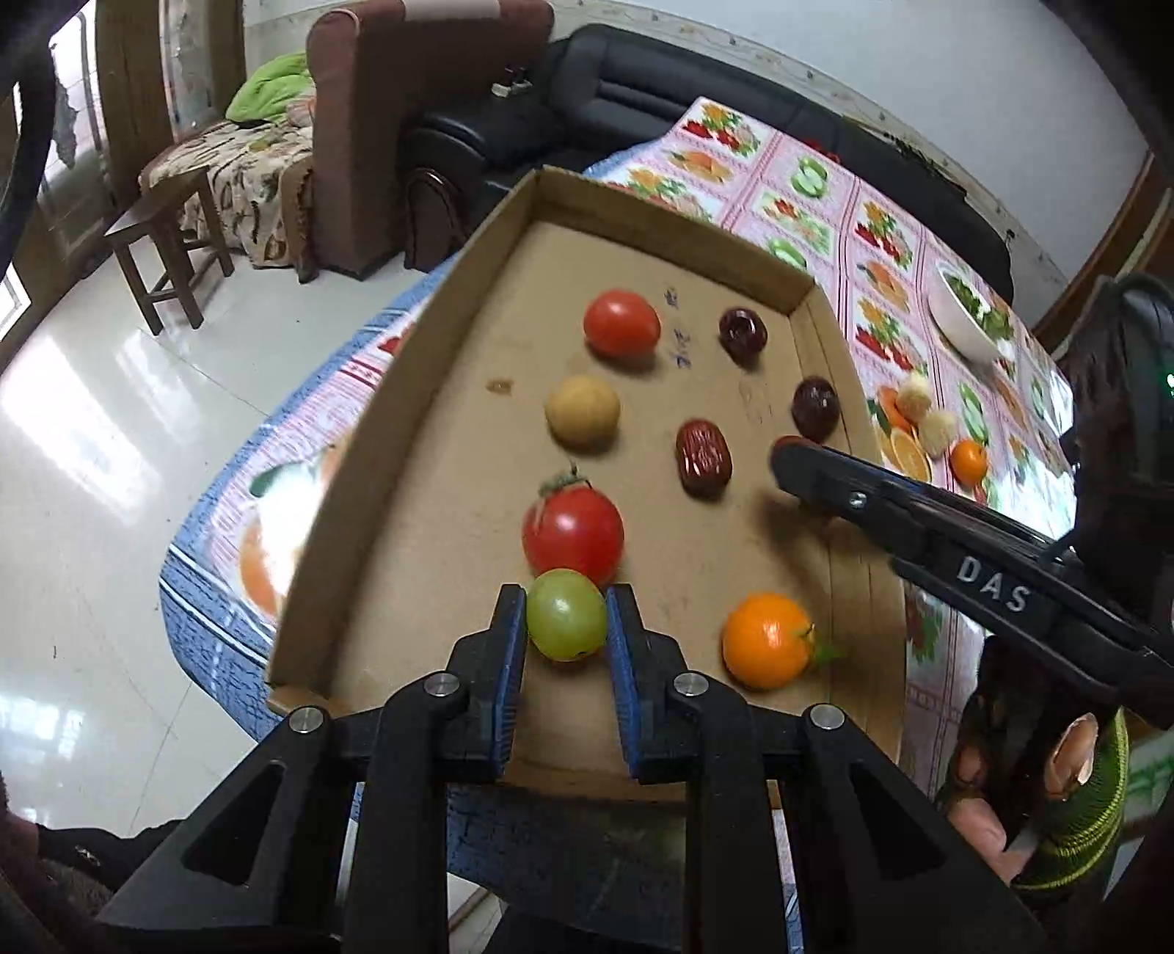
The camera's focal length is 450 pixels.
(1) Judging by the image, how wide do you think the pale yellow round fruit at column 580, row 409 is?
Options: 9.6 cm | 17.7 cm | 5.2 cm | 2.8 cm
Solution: 2.8 cm
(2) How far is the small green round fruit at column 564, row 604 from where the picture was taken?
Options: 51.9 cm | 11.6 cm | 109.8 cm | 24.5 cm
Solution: 11.6 cm
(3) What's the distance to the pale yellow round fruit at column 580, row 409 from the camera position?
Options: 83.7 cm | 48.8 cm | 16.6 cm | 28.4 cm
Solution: 16.6 cm
